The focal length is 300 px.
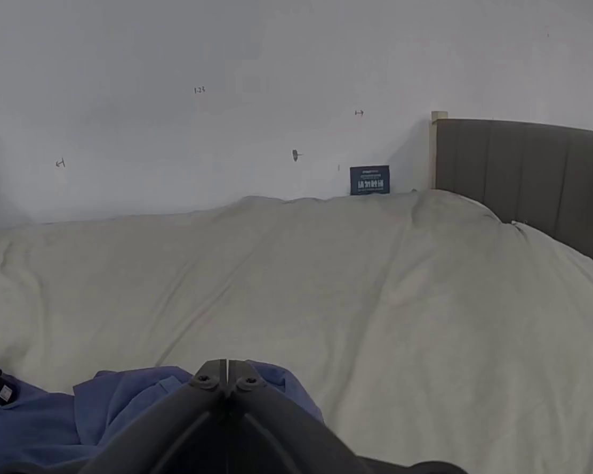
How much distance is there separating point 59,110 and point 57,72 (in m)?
0.172

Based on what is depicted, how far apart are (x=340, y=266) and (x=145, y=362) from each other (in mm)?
402

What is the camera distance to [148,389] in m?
0.261

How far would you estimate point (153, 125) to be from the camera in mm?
1005

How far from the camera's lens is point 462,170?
3.215 feet

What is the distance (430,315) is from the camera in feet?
1.455

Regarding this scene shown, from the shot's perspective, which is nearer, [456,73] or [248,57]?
[248,57]

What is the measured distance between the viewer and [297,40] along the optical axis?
1000 millimetres

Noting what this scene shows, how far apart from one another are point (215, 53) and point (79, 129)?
62.7 cm

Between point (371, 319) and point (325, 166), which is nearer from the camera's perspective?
point (371, 319)

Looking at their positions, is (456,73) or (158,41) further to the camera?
(456,73)

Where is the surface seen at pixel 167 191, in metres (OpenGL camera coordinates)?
(-0.500, 0.178, -1.097)

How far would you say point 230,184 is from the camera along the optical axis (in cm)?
113.4

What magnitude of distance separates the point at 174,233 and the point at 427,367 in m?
0.716

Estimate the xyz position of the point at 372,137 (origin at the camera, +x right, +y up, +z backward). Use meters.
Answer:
(0.319, 0.395, -1.176)

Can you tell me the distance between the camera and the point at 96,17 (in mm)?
801

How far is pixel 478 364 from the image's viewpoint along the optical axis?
34.1cm

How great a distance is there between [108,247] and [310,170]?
787 millimetres

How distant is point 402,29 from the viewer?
3.427ft

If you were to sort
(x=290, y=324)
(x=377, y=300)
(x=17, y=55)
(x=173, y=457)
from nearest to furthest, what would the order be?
1. (x=173, y=457)
2. (x=290, y=324)
3. (x=377, y=300)
4. (x=17, y=55)

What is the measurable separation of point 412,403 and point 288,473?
30.8cm

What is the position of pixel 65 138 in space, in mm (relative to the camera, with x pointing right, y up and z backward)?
(-923, 415, -938)

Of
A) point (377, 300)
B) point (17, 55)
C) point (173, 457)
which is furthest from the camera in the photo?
point (17, 55)
